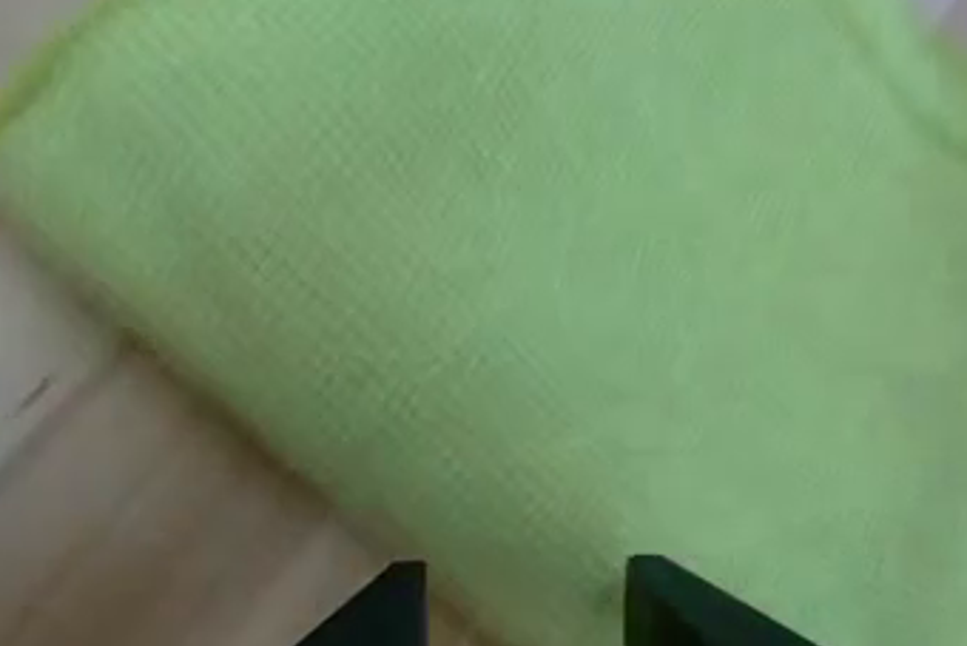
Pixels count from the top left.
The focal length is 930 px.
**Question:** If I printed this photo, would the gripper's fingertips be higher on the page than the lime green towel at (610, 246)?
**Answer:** no

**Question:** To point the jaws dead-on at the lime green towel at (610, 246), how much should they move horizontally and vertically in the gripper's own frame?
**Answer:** right 15 mm and up 36 mm

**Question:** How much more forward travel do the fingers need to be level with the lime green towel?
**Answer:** 40 mm

